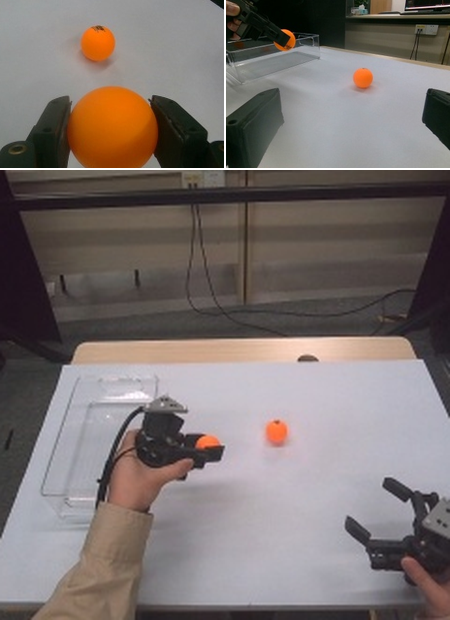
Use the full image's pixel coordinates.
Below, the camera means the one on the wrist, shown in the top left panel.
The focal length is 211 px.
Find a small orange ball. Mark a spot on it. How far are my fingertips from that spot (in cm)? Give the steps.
Where the fingertips would meet: at (108, 113), depth ≈ 11.4 cm
Small orange ball: at (113, 130), depth ≈ 7.0 cm
Forward = object depth - fingertip depth = 7.0 - 11.4 = -4.4 cm
Right of the fingertips ≈ -0.2 cm
Down from the fingertips ≈ 0.3 cm
Distance = sqrt(forward^2 + right^2 + down^2) = sqrt((-4.4)^2 + (-0.2)^2 + 0.3^2) = 4.4 cm
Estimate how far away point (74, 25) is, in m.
0.28
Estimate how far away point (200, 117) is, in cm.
25.7
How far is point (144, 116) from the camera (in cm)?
7.4
